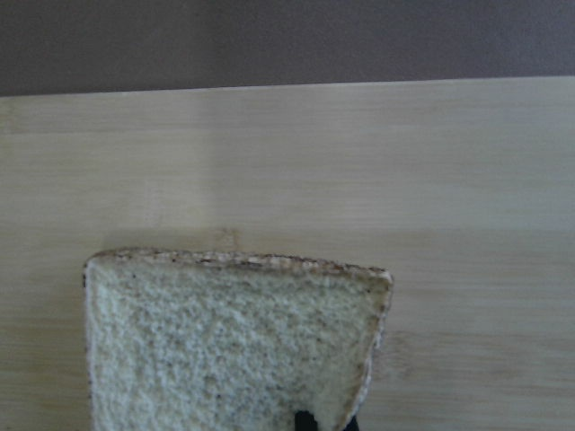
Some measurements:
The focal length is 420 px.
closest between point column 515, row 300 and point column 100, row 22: point column 515, row 300
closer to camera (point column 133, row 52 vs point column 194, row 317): point column 194, row 317
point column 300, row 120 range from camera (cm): 16
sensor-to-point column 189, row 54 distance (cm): 17
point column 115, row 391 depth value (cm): 16
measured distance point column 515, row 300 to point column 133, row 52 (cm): 18
